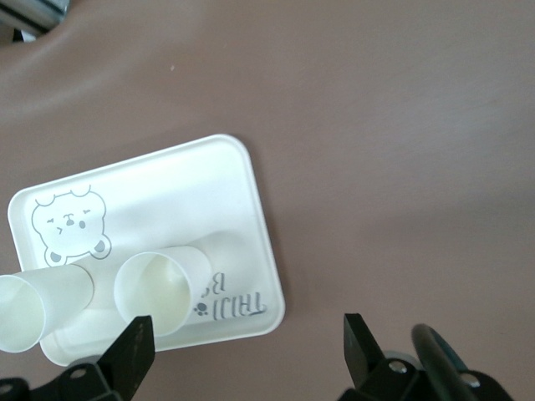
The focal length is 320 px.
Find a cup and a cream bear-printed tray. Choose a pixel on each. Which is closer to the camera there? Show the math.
Cup: pixel (58, 290), depth ~ 32.7 cm
Cream bear-printed tray: pixel (188, 194), depth ~ 36.2 cm
Depths: 32.7 < 36.2
Closer to the camera: cup
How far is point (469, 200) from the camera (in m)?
0.321
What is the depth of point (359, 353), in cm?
12.2
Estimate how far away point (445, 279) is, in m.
0.329
